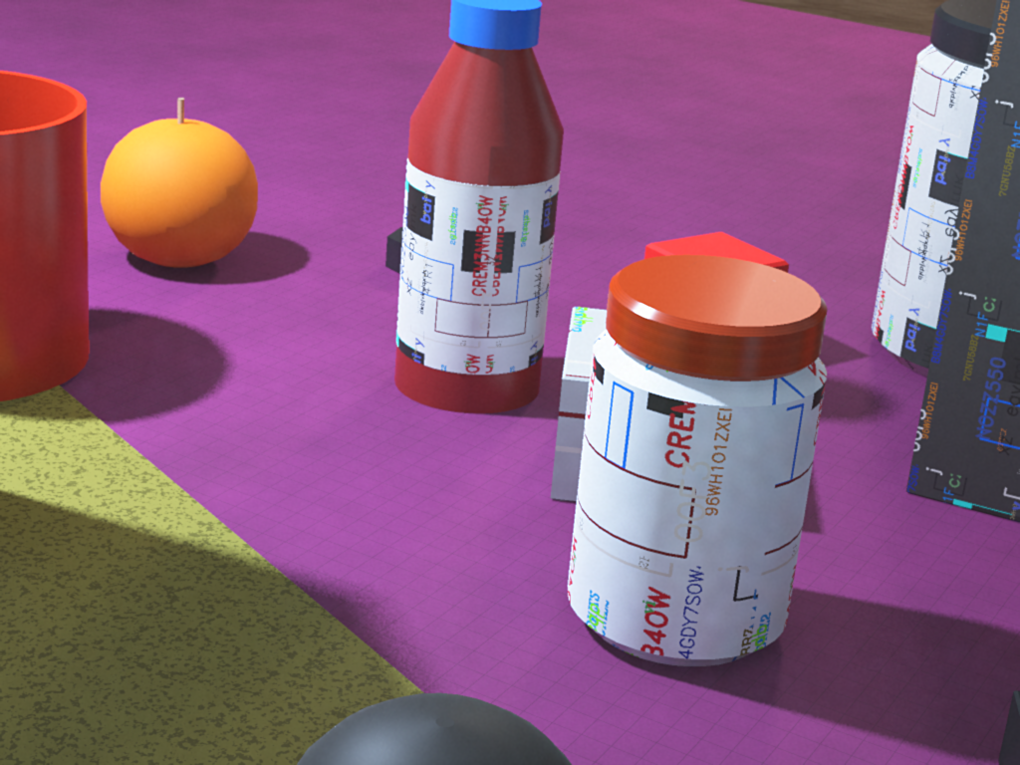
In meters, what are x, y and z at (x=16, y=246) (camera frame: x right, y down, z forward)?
(-0.161, -0.044, 0.597)

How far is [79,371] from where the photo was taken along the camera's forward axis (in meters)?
0.641

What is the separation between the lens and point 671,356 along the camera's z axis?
46.1 centimetres

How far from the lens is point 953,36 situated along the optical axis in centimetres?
66.6

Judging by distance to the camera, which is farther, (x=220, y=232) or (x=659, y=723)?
(x=220, y=232)

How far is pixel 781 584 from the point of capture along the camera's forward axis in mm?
494

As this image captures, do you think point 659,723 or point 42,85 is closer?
point 659,723

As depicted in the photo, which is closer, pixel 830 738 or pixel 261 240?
pixel 830 738

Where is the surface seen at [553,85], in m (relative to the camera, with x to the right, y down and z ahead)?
(0.026, -0.177, 1.091)

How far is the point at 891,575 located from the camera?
55.5cm

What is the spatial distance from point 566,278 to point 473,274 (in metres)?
0.162

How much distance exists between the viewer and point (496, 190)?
60.9cm

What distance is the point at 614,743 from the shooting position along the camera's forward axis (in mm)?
460

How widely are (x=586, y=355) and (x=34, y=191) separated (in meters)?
0.187

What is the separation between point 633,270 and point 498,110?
13.4cm

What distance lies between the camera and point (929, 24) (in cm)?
322.5
